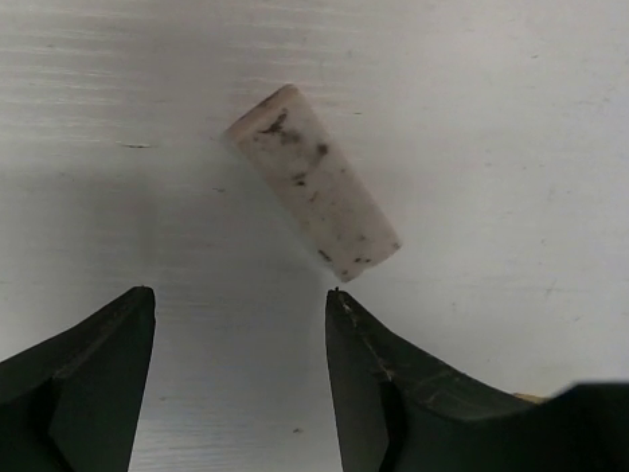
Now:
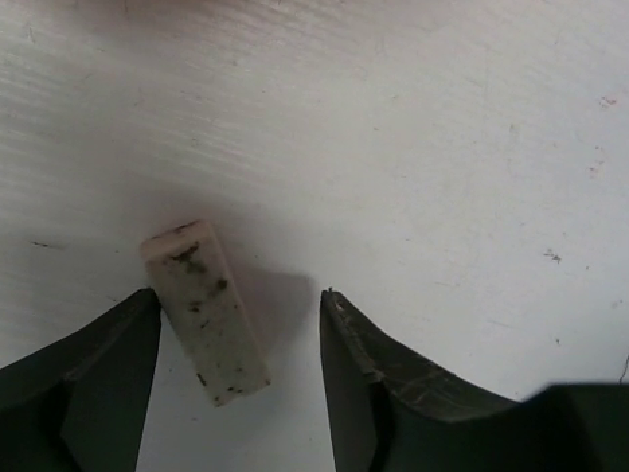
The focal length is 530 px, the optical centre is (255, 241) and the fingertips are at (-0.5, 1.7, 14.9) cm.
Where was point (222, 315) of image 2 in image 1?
[330, 183]
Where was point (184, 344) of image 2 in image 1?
[299, 221]
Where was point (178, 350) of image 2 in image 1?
[294, 229]
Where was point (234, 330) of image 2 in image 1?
[347, 196]
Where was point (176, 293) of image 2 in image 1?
[276, 169]
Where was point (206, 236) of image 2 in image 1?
[293, 100]
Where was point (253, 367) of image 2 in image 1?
[377, 233]
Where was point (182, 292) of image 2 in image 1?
[282, 167]
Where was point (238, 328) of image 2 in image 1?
[351, 194]
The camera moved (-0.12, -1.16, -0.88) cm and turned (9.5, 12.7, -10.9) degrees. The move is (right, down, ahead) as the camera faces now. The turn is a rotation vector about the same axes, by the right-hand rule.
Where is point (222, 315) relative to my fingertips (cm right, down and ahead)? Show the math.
Same point in image 1: (330, 183)
Lens distortion: small
Without the rotation = (330, 183) rotated by (-9.5, -12.7, 10.9) degrees = (213, 275)
Shift in y = 275 - 315 = -40 px
Pixels from centre = 275 - 241 = 34 px
Depth = (focal length · move down - pixels from centre · move ahead) / shift = (530 · (-1.16) - 34 · (-0.88)) / (-40) = (-614.8 - (-29.92)) / (-40) = -584.88 / (-40) = 14.6 cm
Right of the camera = (x - centre x) · depth / focal length = (222 - 255) · 14.6 / 530 = -0.9 cm
Down from the camera = (y - centre y) · depth / focal length = (315 - 241) · 14.6 / 530 = 2.0 cm
Offset = (right, down, depth) - fingertips = (-0.9, 2.0, 14.6) - (-0.5, 1.7, 14.9) = (-0.4, 0.3, -0.3) cm
Would the fingertips close on that exact spot? yes
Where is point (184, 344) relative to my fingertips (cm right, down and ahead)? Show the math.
Same point in image 1: (299, 221)
Lens distortion: small
Without the rotation = (299, 221) rotated by (-9.5, -12.7, 10.9) degrees = (176, 307)
Shift in y = 307 - 344 = -37 px
Pixels from centre = 307 - 241 = 66 px
Depth = (focal length · move down - pixels from centre · move ahead) / shift = (530 · (-1.16) - 66 · (-0.88)) / (-37) = (-614.8 - (-58.08)) / (-37) = -556.72 / (-37) = 15.0 cm
Right of the camera = (x - centre x) · depth / focal length = (184 - 255) · 15.0 / 530 = -2.0 cm
Down from the camera = (y - centre y) · depth / focal length = (344 - 241) · 15.0 / 530 = 2.9 cm
Offset = (right, down, depth) - fingertips = (-2.0, 2.9, 15.0) - (-0.5, 1.7, 14.9) = (-1.5, 1.2, 0.1) cm
Would the fingertips close on that exact spot? yes
